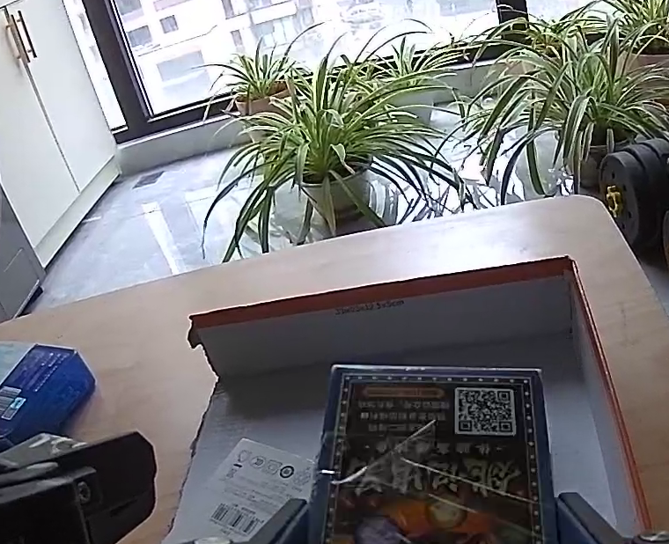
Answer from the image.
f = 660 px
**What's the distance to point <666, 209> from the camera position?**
Around 0.931 metres

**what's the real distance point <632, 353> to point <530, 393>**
Around 0.217 metres

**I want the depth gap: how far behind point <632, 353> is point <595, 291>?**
Around 0.054 metres

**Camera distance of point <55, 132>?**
Around 1.703 metres

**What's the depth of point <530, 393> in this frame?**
Around 0.148 metres

